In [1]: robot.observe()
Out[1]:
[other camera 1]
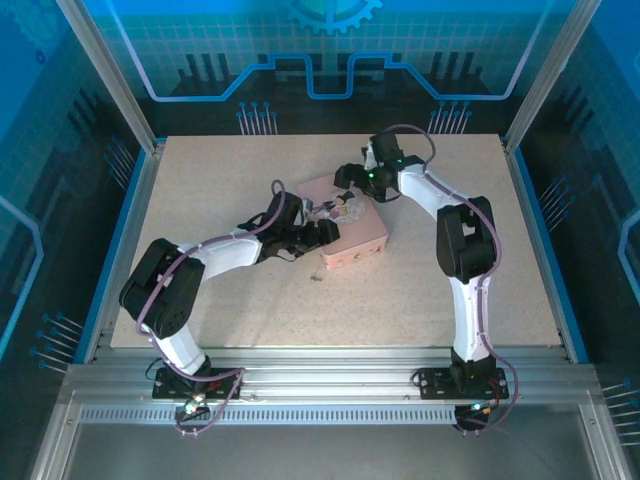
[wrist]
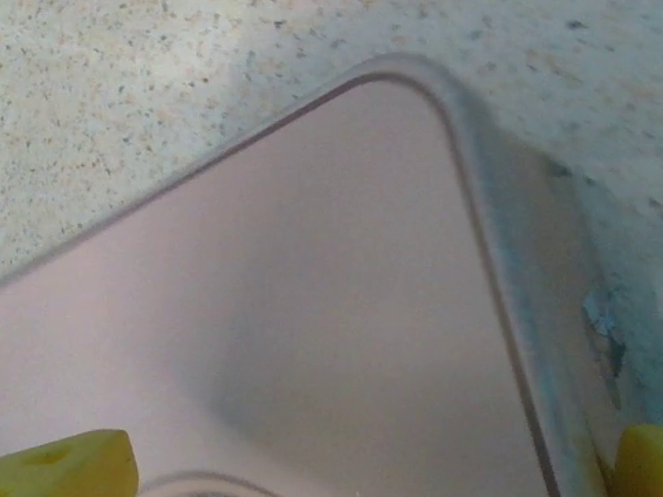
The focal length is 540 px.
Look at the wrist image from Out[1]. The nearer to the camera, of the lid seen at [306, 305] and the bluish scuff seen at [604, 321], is the lid.
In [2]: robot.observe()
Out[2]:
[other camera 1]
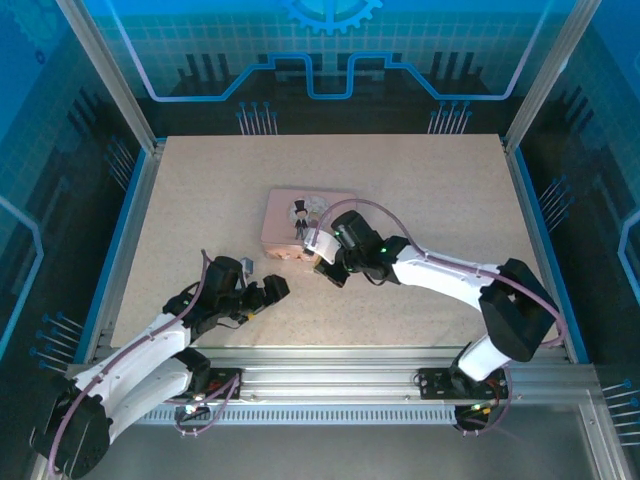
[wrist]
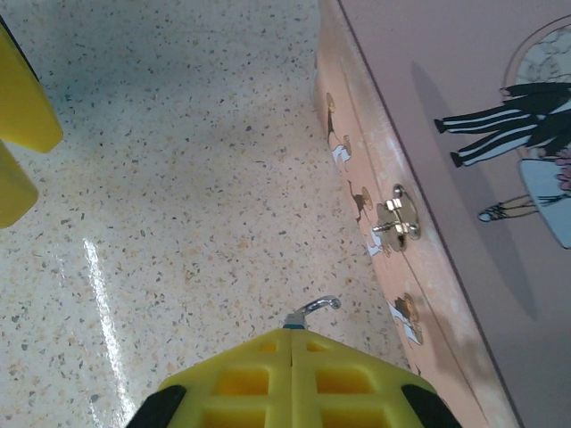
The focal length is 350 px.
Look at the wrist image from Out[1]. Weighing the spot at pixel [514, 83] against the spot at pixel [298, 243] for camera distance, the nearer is the spot at pixel [298, 243].
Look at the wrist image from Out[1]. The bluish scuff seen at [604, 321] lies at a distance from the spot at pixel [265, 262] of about 0.087 meters.
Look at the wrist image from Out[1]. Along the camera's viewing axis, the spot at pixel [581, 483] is 0.082 meters out.
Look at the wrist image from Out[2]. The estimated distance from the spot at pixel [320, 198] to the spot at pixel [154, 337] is 0.123 meters.
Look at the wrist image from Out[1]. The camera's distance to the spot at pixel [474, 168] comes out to 0.093 meters.
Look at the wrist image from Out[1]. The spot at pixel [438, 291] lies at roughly 0.094 meters from the camera.
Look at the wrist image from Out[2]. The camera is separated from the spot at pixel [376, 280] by 0.201 meters.
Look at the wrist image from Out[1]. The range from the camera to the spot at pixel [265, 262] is 0.117 meters.
